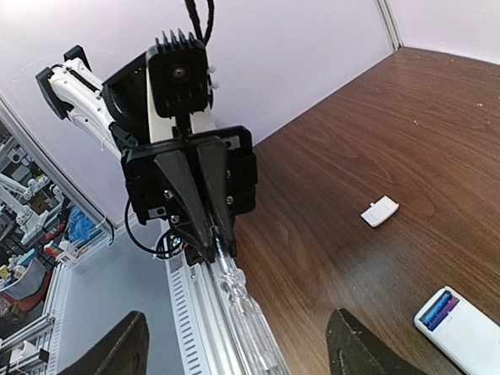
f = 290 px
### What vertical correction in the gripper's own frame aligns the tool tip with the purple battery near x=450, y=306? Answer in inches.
4.8 in down

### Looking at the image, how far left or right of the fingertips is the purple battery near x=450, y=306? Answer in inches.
8.7 in to the right

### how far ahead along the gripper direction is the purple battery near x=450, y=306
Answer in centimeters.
7.9 cm

